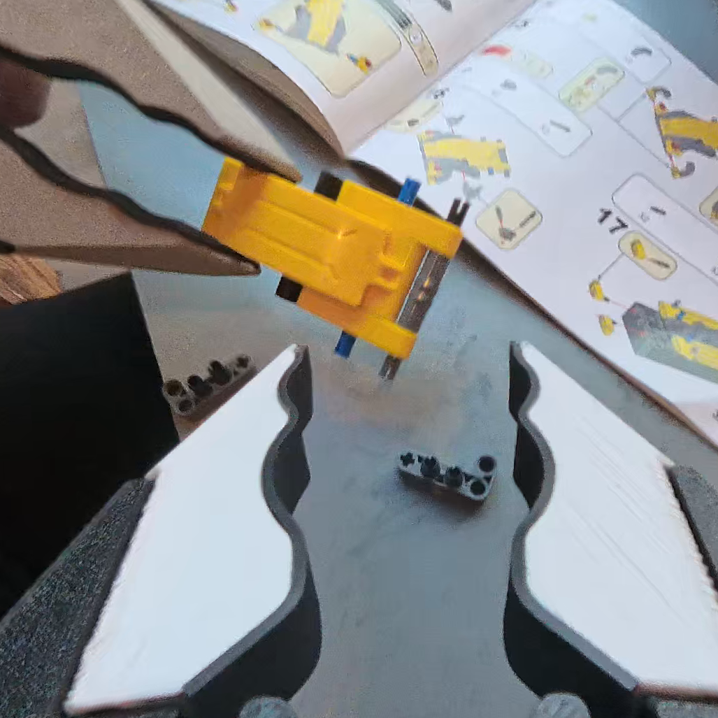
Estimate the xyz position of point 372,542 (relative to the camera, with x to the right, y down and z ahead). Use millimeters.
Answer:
(6, 60, 177)

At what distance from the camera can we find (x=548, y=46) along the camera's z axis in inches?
9.41

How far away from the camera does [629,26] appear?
23.8cm

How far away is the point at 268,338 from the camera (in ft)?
0.707

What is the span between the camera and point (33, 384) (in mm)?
355

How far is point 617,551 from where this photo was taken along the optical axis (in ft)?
0.240

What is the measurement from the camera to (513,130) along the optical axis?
225mm

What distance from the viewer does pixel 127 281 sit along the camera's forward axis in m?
0.392

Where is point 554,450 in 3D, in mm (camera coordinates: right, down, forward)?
(35, 17, 94)

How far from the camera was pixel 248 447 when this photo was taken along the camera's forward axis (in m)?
0.100

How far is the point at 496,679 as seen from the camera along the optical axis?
0.153 m

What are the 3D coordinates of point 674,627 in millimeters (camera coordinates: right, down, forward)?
(39, 33, 62)
